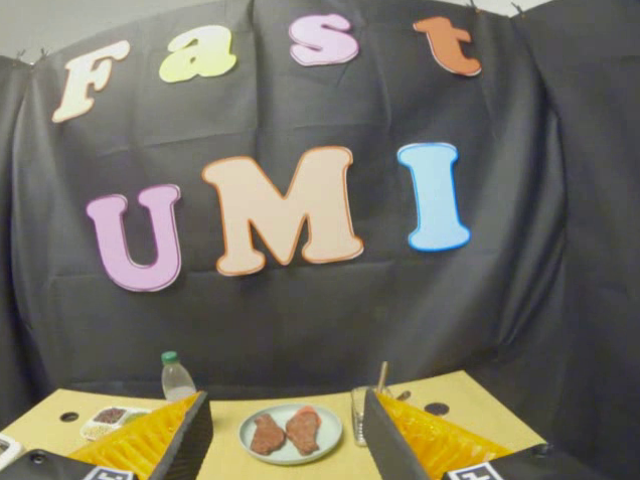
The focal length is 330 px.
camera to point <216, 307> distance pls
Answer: That's 81.2 centimetres.
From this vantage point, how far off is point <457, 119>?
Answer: I'd estimate 83.6 centimetres.
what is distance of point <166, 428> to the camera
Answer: That's 9.5 centimetres.
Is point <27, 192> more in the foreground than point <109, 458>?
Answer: Nope.
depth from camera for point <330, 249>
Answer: I'd estimate 82.4 centimetres.
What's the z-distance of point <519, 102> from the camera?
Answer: Depth: 79.5 centimetres.
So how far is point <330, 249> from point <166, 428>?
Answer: They're about 73.6 centimetres apart.
